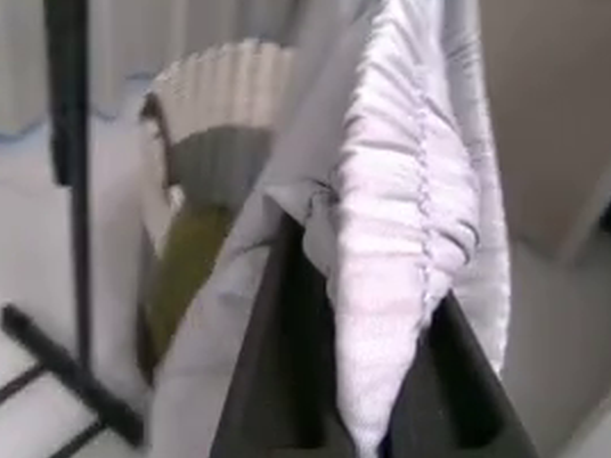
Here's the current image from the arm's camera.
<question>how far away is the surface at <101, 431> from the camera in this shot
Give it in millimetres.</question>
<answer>About 1113 mm</answer>
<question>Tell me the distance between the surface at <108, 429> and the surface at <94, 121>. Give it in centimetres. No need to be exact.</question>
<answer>About 77 cm</answer>
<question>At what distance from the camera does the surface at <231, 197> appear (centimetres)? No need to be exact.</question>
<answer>About 131 cm</answer>
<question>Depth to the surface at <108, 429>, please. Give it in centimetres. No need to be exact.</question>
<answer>About 112 cm</answer>
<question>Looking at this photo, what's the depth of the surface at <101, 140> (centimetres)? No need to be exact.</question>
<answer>About 160 cm</answer>
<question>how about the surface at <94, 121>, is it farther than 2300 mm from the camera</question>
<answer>No</answer>
